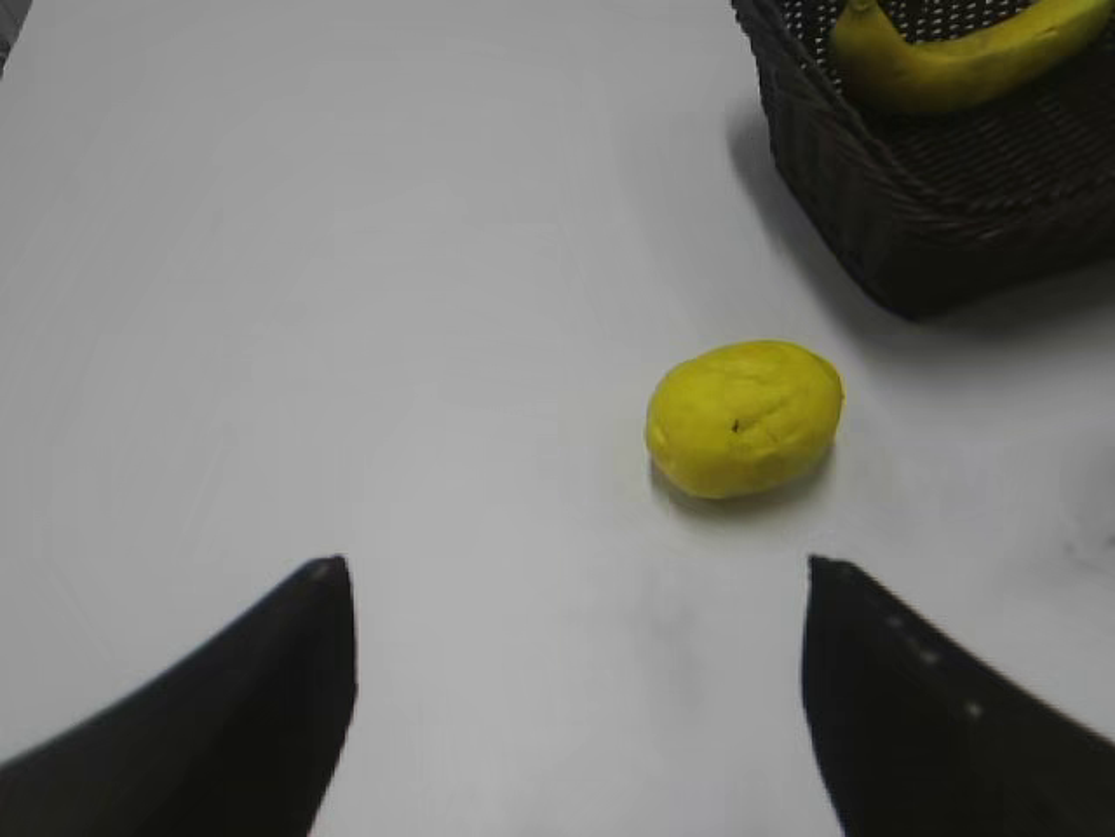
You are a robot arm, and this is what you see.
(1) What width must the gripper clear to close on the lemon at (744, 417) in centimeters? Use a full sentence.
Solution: From the image, the width of the lemon at (744, 417) is estimated at 8.1 centimeters.
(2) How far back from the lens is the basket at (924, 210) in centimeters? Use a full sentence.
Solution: The basket at (924, 210) has a depth from the camera of 32.9 centimeters.
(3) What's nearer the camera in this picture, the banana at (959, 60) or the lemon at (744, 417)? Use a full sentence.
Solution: Of the lemon at (744, 417) and the banana at (959, 60), the one nearer the lens is the lemon.
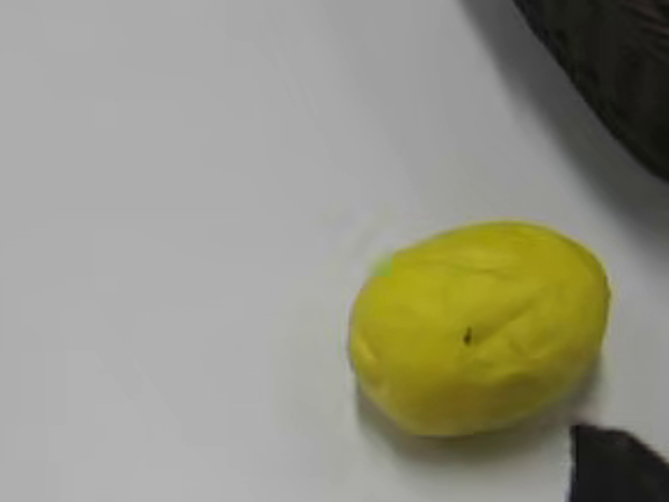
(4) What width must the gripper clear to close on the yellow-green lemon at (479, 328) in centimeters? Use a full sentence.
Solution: From the image, the width of the yellow-green lemon at (479, 328) is estimated at 8.0 centimeters.
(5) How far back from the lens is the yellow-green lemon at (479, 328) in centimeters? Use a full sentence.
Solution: The yellow-green lemon at (479, 328) has a depth from the camera of 33.2 centimeters.
